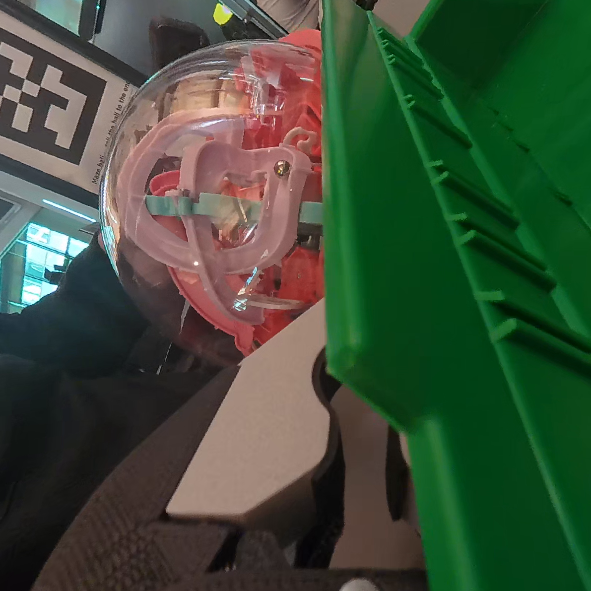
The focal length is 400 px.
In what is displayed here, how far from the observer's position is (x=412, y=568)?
145mm

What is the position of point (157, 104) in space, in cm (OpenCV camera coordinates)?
(-5.3, -7.7, 18.5)

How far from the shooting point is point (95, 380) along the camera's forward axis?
1.221 ft

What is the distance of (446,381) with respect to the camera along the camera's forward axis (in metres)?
0.04

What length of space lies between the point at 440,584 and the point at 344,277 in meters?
0.04

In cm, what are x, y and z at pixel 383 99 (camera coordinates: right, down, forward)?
(2.7, -5.7, 11.9)

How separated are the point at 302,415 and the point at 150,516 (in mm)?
30

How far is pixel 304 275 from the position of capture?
15.9 centimetres

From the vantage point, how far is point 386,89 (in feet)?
0.43

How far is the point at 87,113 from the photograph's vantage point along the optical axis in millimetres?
756

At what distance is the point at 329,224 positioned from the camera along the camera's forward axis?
6.5cm

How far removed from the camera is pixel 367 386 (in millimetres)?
42

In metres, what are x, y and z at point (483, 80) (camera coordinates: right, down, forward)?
(0.113, -0.126, 0.230)

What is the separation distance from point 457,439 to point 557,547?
14mm

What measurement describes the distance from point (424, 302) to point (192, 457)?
50 mm

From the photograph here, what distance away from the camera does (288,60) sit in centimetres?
17.2
